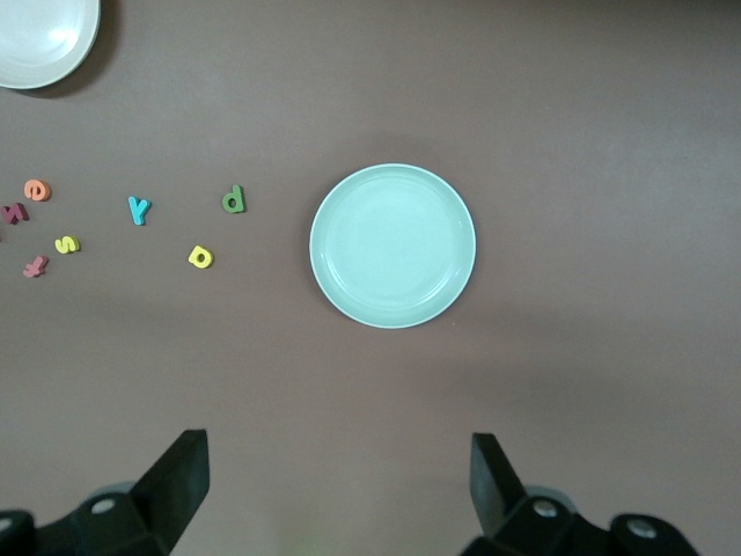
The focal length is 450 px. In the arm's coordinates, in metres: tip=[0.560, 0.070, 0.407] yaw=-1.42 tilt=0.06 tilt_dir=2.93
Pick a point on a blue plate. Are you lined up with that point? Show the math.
Blue plate: at (391, 243)
Going straight down, the gripper lands at: (368, 271)
Gap right in the picture ≈ 0.031 m
Gap up in the picture ≈ 0.035 m
Picture right, in the arm's axes = (cos(yaw), sin(yaw)) = (cos(-1.42), sin(-1.42)) = (0.150, -0.989)
Picture up, in the arm's axes = (-sin(yaw), cos(yaw)) = (0.989, 0.150)
Move = gap right * picture right + gap up * picture up = 0.031 * (0.150, -0.989) + 0.035 * (0.989, 0.150) = (0.039, -0.025) m
New position = tip + move = (0.560, 0.070) + (0.039, -0.025) = (0.599, 0.045) m
Distance to move = sqrt(0.039^2 + (-0.025)^2) = 0.046 m
Lined up (within 0.02 m)? 0.046 >= 0.02, so no
